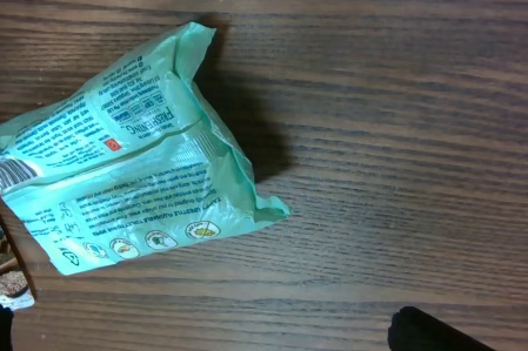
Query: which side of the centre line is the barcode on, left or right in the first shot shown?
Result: Left
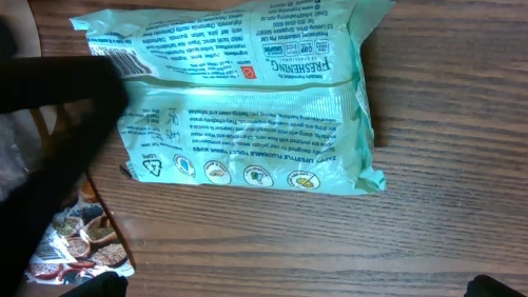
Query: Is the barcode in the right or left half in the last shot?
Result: Left
